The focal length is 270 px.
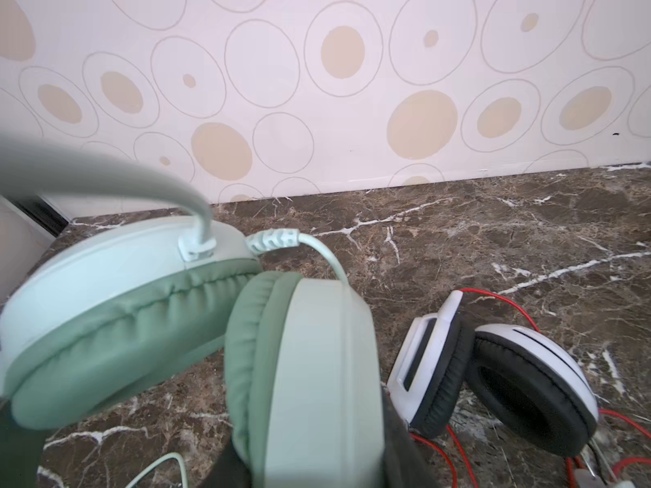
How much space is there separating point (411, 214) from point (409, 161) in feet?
0.296

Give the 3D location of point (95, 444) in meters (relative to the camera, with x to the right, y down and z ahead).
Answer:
(-0.263, 0.214, 0.308)

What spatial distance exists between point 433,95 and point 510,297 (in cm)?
27.5

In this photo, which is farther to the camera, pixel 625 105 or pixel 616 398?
pixel 625 105

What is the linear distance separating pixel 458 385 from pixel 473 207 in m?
0.304

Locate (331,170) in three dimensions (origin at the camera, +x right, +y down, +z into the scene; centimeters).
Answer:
(1.0, -12.4, 49.1)

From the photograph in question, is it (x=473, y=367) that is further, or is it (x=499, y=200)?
(x=499, y=200)

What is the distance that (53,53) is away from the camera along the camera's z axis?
371 mm

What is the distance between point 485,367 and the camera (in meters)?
0.231

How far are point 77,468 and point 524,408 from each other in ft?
1.492

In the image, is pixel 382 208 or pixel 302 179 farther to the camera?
pixel 302 179

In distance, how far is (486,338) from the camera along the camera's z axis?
235 millimetres

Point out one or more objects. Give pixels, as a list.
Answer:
- white-and-black headset [501,380]

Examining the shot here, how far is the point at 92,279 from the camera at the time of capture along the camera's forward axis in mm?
84

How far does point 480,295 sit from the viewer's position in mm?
348

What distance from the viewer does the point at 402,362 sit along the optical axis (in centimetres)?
23.8

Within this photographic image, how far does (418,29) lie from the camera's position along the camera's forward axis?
13.30 inches

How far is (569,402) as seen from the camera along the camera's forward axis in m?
0.194
